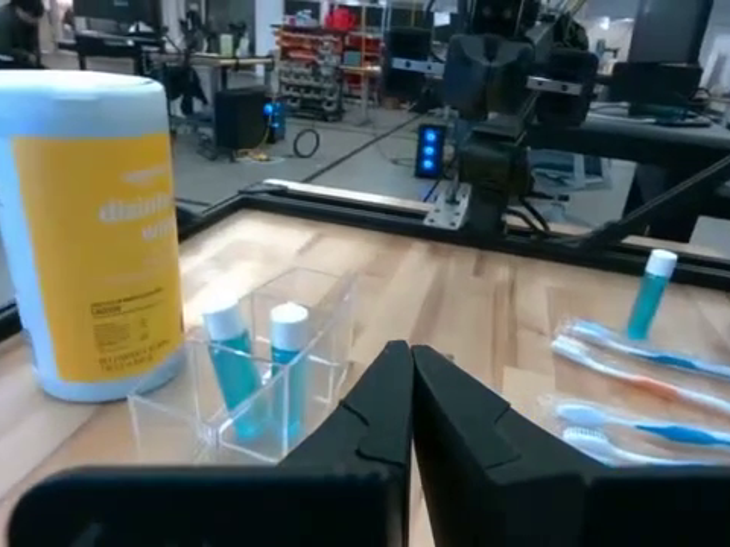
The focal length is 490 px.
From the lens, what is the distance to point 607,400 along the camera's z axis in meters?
0.405

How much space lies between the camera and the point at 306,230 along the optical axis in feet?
2.346

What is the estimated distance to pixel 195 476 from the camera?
0.115 feet

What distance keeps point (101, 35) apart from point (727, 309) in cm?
444.5

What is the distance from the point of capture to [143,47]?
155.31 inches

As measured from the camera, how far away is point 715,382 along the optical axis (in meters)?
0.437

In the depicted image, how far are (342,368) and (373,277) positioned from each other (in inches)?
7.26

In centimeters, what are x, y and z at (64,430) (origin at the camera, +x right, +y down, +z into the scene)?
(-20.5, 10.7, 33.2)

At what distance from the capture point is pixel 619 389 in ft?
1.373

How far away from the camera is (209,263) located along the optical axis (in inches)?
23.17

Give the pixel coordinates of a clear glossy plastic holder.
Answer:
(272, 385)

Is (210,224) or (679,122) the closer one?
(210,224)

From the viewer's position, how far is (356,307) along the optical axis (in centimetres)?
52.1

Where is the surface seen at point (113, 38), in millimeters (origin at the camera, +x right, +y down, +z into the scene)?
(-1952, -1820, 3800)

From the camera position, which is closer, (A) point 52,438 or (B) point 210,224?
(A) point 52,438

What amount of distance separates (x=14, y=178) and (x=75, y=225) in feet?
0.136

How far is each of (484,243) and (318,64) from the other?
458.6 cm

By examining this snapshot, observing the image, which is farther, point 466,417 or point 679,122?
point 679,122
